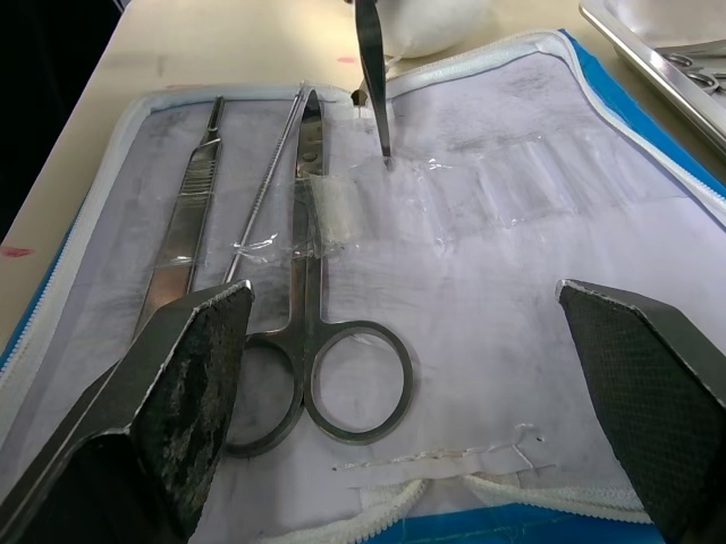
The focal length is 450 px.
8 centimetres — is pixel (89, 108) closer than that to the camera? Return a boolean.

false

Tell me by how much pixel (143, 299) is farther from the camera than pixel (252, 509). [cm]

3.0

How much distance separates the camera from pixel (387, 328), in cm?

10.3

